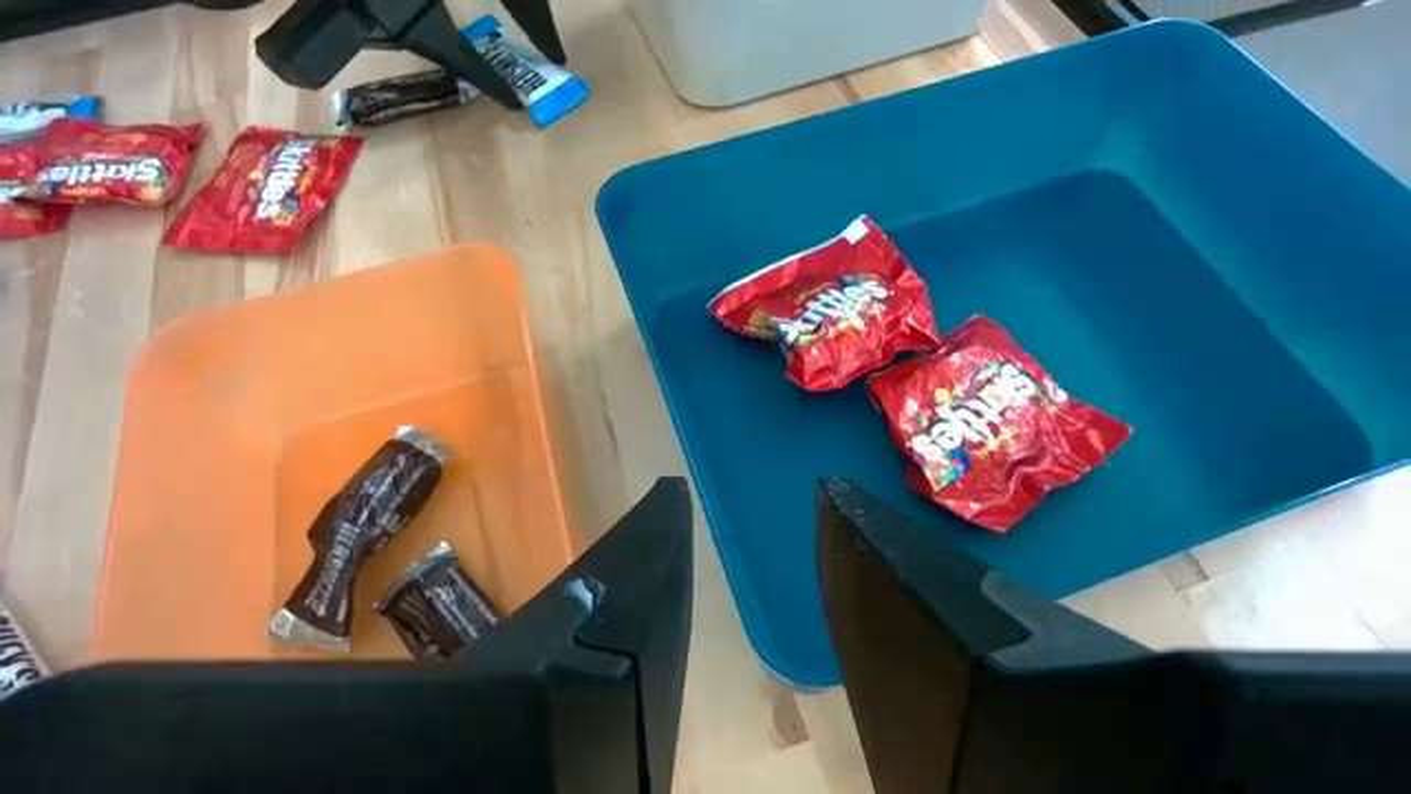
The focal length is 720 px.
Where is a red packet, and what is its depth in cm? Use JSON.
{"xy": [111, 164], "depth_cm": 36.2}
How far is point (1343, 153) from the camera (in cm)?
24.7
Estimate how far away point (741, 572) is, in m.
0.244
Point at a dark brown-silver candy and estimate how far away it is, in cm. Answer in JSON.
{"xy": [444, 614], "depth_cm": 23.5}
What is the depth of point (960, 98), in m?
0.281
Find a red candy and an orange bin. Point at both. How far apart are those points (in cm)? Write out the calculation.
Red candy: pixel (997, 437), depth ≈ 25.1 cm
Orange bin: pixel (281, 378), depth ≈ 26.7 cm
Offset in the image plane ≈ 26.2 cm
Depth offset = 26.7 − 25.1 = 1.6 cm
Total distance = √(offset in the image plane² + depth offset²) = √(26.2² + 1.6²) = 26.2 cm
